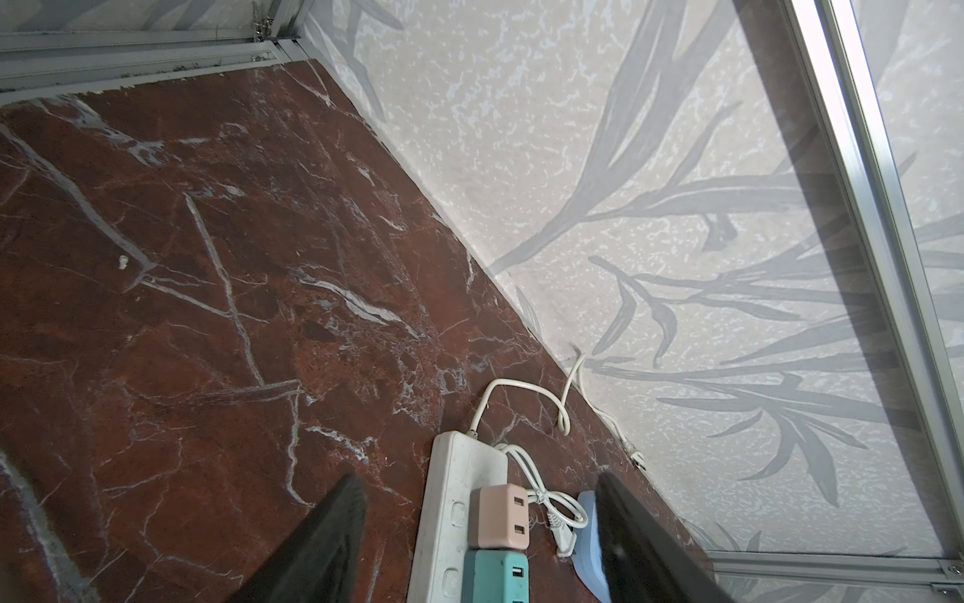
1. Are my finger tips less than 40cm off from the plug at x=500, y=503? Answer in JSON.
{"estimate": true}
